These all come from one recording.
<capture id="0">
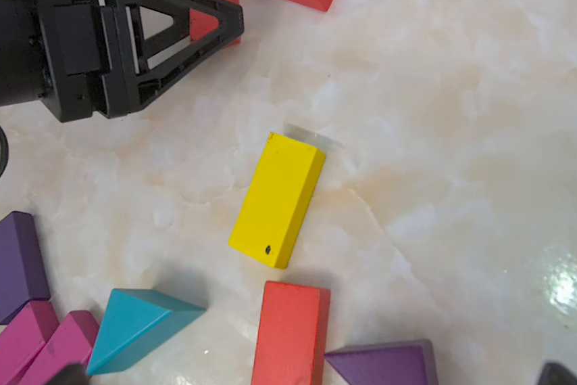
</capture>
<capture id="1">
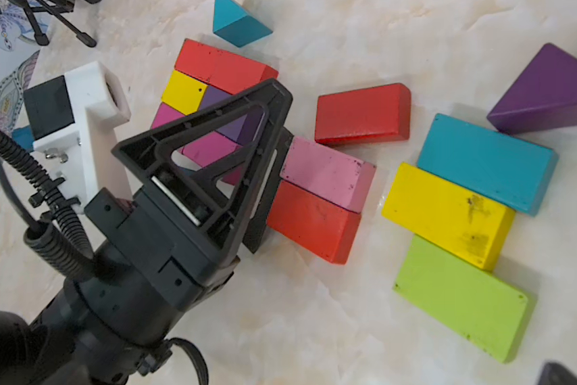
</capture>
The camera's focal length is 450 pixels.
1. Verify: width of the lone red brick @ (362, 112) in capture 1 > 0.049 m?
No
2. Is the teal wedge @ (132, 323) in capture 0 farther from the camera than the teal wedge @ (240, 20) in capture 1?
No
